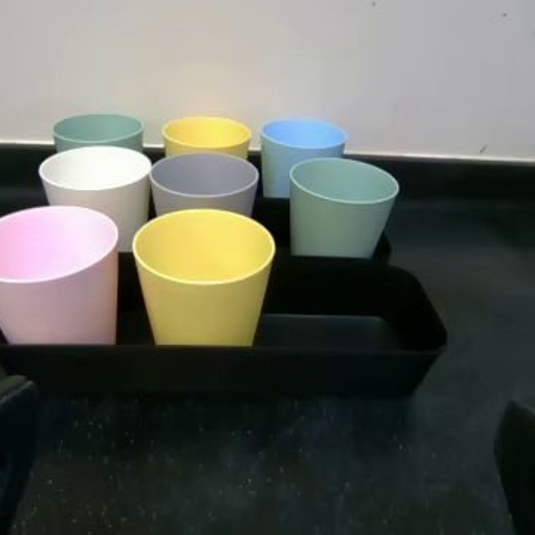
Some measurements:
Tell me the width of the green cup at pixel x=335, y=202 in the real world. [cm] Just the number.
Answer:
7
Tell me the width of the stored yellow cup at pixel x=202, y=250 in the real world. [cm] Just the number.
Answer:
7
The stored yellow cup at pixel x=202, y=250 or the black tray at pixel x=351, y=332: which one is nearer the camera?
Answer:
stored yellow cup
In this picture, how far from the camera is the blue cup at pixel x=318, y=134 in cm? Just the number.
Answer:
44
